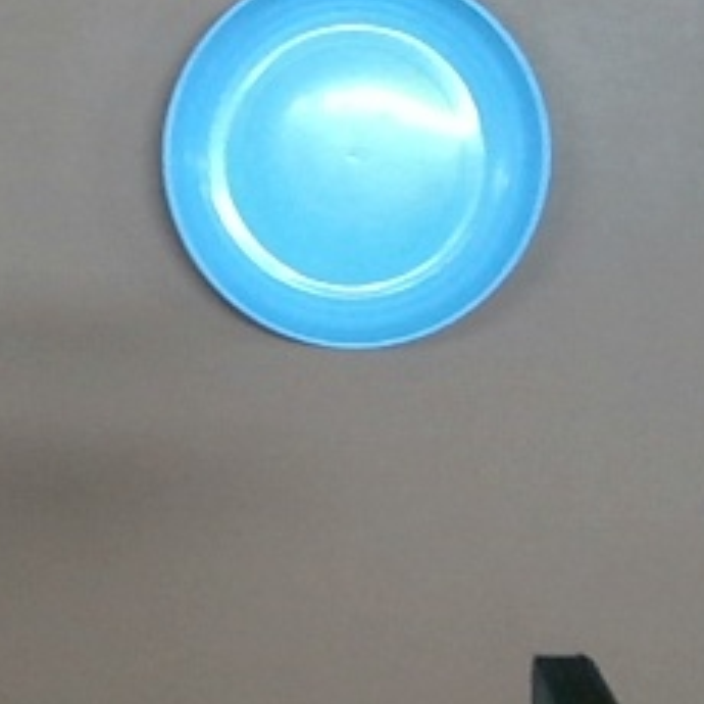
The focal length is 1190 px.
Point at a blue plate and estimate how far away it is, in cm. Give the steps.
Location: (356, 139)
Edges: (163, 156), (549, 156)
Apparent size = 549 - 163 = 386 px
Real size ≈ 19.9 cm
Distance from the camera = focal length · real size / apparent size = 1190 · 19.9 / 386 = 61.3 cm
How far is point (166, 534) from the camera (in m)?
0.644
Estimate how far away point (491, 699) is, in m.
0.650
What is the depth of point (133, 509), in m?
0.643
